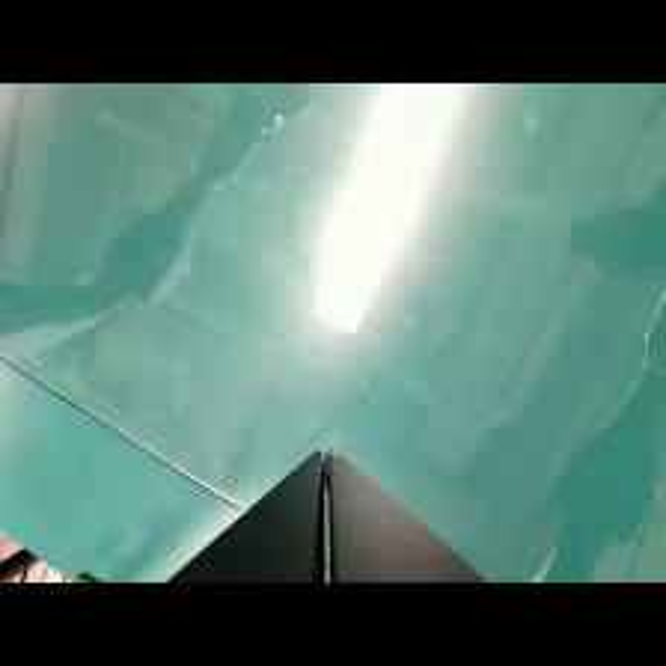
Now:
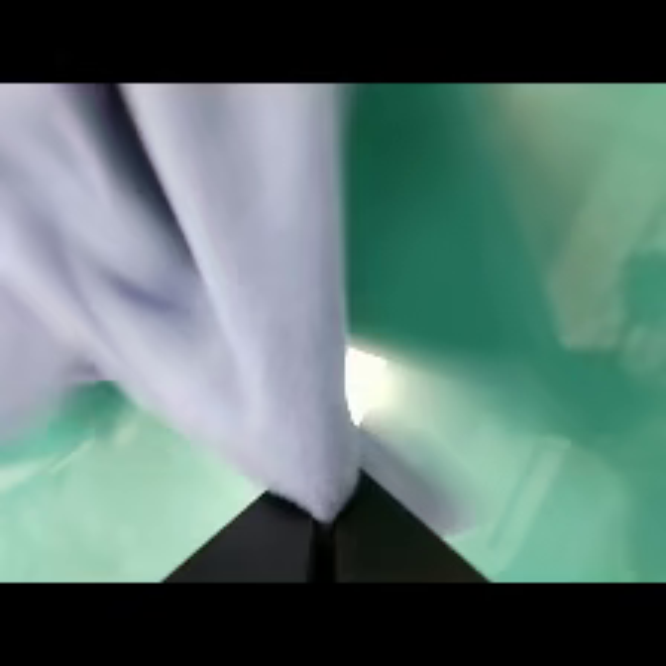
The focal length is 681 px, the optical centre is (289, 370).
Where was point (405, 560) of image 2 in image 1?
on the gripper
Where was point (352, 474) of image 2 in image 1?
on the gripper
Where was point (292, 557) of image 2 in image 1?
on the gripper
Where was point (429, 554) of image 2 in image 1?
on the gripper
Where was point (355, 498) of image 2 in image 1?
on the gripper
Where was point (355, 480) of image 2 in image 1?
on the gripper
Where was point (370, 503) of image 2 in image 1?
on the gripper
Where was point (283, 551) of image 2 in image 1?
on the gripper
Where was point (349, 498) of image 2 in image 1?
on the gripper
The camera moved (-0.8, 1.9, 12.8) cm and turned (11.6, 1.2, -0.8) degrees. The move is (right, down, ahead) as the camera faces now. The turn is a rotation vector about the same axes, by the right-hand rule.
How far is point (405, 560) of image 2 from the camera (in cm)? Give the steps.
Same point in image 1: it moves with the camera, so can't triangulate
Depth by eye ≈ 11.1 cm
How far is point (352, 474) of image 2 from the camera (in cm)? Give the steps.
Same point in image 1: it moves with the camera, so can't triangulate
Depth by eye ≈ 15.1 cm
